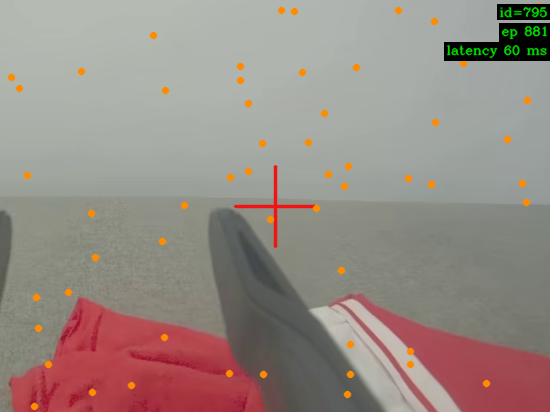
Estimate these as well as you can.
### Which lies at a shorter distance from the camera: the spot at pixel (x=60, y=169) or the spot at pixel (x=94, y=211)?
the spot at pixel (x=94, y=211)

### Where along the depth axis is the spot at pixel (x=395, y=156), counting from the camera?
Its depth is about 75.1cm.

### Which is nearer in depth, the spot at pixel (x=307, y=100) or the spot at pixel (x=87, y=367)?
The nearer one is the spot at pixel (x=87, y=367).

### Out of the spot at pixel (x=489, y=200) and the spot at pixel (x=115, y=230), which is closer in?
I'd say the spot at pixel (x=115, y=230).

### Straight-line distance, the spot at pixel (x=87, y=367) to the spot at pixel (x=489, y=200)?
About 74.4cm apart.

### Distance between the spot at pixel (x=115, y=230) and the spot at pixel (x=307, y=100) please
About 34.7cm apart.

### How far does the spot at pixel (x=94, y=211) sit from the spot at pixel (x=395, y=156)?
About 46.2cm.

